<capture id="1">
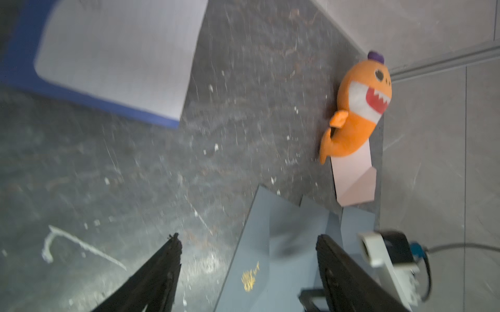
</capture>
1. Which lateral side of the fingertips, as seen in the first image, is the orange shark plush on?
right
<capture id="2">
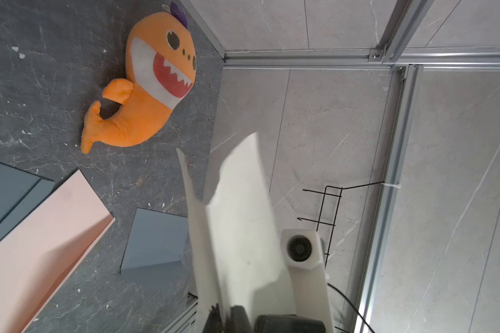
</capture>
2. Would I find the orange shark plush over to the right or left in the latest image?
left
